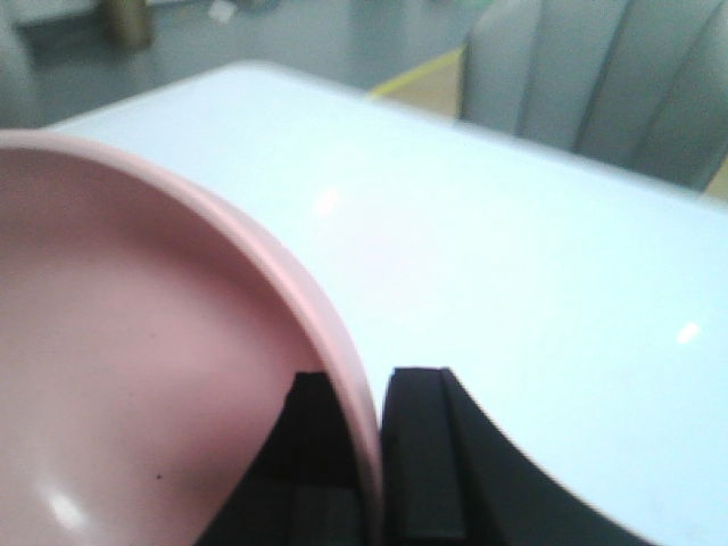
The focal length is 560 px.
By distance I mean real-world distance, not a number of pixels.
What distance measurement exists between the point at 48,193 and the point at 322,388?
0.07m

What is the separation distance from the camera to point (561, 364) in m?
0.40

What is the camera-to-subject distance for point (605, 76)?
1040mm

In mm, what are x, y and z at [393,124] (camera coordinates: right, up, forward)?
(40, 170, 705)

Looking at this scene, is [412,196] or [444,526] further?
[412,196]

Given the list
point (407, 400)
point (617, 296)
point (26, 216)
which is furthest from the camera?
point (617, 296)

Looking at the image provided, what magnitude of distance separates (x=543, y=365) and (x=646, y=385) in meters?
0.07

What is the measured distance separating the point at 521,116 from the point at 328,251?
0.77m

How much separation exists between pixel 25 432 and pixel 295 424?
9.5cm

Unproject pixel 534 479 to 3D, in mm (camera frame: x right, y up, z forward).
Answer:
(26, -33, 84)

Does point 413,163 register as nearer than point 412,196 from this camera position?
No

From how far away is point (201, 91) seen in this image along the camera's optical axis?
2.416ft

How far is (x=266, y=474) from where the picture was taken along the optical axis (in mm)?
84

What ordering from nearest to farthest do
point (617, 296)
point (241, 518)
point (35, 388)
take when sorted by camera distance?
point (241, 518)
point (35, 388)
point (617, 296)

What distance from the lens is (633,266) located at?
502mm

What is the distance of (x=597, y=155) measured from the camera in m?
1.08

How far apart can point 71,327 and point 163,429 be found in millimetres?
36

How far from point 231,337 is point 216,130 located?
1.821 ft

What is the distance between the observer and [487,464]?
86 millimetres

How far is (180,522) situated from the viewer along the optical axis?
150 mm

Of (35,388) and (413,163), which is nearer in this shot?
(35,388)

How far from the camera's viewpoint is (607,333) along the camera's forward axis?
43.3 cm

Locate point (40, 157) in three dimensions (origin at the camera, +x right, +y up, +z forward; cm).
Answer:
(-6.2, 2.0, 10.9)
